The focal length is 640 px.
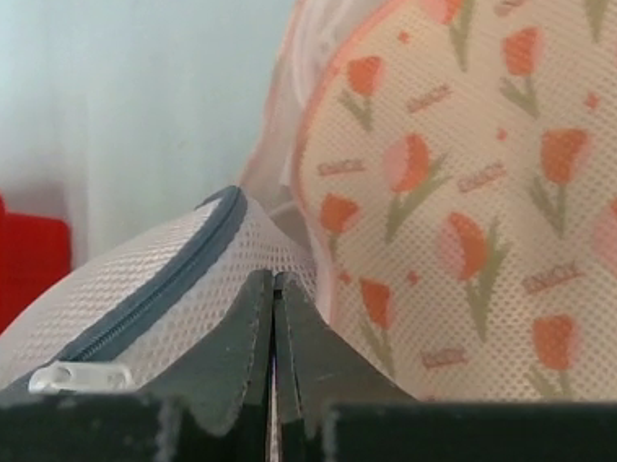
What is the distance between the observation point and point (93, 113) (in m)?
0.473

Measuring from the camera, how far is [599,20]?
24.8 centimetres

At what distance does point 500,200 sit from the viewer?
10.63 inches

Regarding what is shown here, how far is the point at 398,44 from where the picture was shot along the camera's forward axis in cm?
30.9

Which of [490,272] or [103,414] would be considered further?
[490,272]

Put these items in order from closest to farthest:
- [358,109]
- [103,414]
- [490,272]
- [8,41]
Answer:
[103,414], [490,272], [358,109], [8,41]

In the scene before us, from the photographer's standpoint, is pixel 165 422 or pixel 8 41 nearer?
pixel 165 422

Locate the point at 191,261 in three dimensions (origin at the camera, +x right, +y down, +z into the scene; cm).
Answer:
(-3.8, 1.0, 20.7)

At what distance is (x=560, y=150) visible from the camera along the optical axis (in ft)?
0.828

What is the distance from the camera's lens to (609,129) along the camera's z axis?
0.795 feet

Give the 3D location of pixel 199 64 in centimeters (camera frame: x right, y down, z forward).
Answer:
(-7.2, -11.0, 41.5)

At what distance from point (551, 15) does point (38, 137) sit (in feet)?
1.334

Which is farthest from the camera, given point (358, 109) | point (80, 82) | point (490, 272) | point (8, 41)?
point (8, 41)

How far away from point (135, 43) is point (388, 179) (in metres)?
0.248

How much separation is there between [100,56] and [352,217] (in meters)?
0.279

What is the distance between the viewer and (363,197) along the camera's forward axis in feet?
0.995

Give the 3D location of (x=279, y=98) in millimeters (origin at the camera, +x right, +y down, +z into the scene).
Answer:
(-17, -77, 366)

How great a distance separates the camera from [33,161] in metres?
0.511

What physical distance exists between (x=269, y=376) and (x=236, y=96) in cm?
32.4

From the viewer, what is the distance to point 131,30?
455 mm

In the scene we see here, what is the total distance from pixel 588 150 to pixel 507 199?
3.7cm

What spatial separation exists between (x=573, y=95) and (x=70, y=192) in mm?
368
